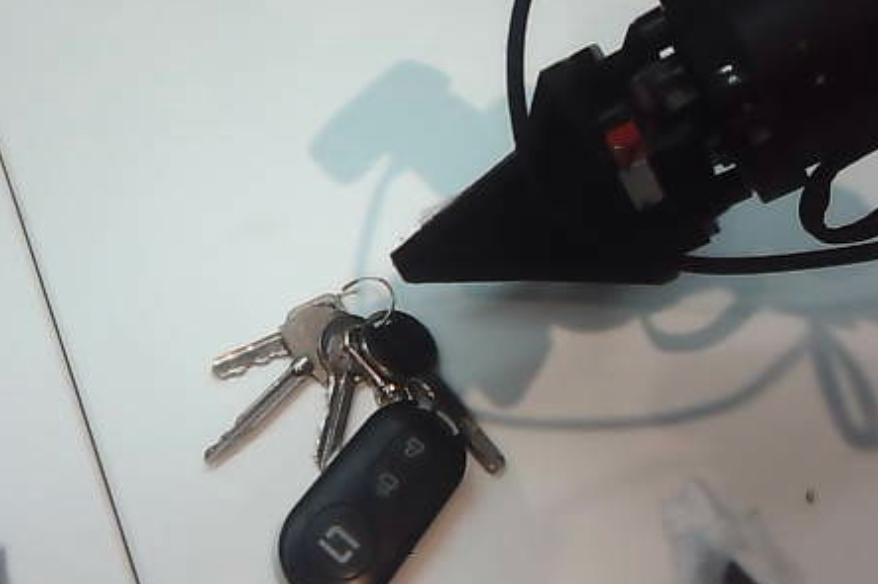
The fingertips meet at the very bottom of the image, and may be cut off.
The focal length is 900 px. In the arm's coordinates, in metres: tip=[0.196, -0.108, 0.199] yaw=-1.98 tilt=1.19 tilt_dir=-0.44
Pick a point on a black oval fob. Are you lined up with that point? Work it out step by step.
Black oval fob: at (371, 499)
Spot straight below the gripper: below the image
Error right in the image ≈ 0.009 m
Error up in the image ≈ 0.073 m
Image right, in the arm's axes = (cos(yaw), sin(yaw)) = (cos(-1.98), sin(-1.98)) = (-0.398, -0.917)
Image up, in the arm's axes = (-sin(yaw), cos(yaw)) = (0.917, -0.398)
Move = error right · image right + error up · image up = 0.009 · (-0.398, -0.917) + 0.073 · (0.917, -0.398) = (0.063, -0.037) m
New position = tip + move = (0.196, -0.108) + (0.063, -0.037) = (0.259, -0.145) m
Length of the move = √(0.063² + (-0.037)²) = 0.073 m
Lined up (within 0.02 m)? 0.073 ≥ 0.02, so no
